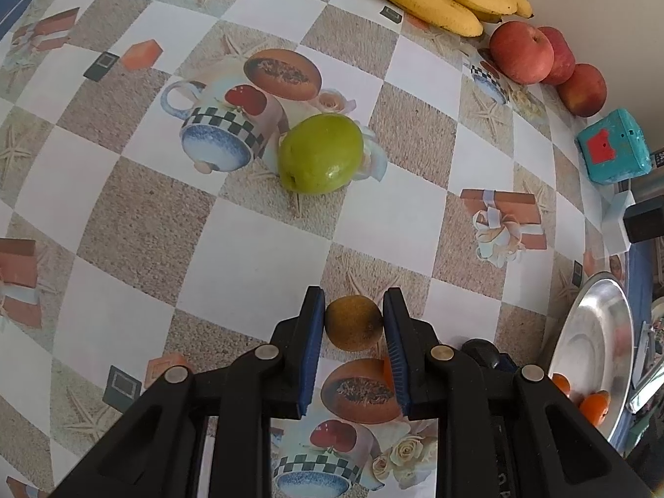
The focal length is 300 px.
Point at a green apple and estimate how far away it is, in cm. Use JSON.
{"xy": [321, 152], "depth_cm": 13.8}
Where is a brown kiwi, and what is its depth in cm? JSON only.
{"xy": [354, 320], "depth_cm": 10.9}
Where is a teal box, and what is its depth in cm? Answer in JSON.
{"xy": [599, 141], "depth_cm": 27.1}
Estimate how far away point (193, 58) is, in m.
0.16
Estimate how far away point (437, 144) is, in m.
0.20
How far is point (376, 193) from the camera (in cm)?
17.9
